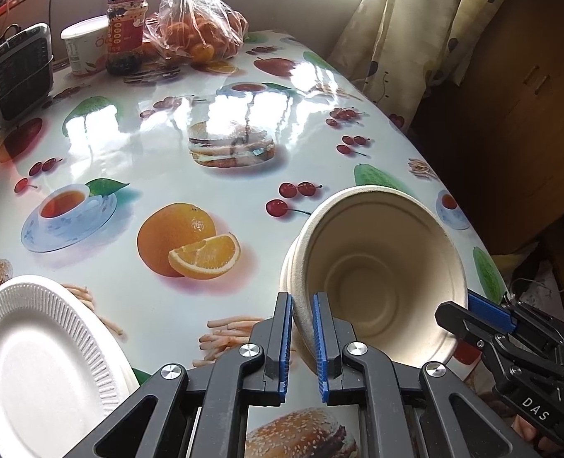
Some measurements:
estimated depth of the spot at pixel (234, 360) ... 7.4 cm.
camera distance difference the spot at pixel (375, 100) vs the spot at pixel (323, 418) ... 38.8 cm.
spatial distance the spot at pixel (375, 100) to the spot at pixel (213, 213) ... 52.2 cm.
depth at the spot at pixel (213, 213) ... 20.9 cm.
viewer distance to the spot at pixel (487, 292) ... 24.9 cm.
the spot at pixel (164, 257) range from camera ... 17.7 cm.
the spot at pixel (112, 258) distance from viewpoint ... 16.3 cm.
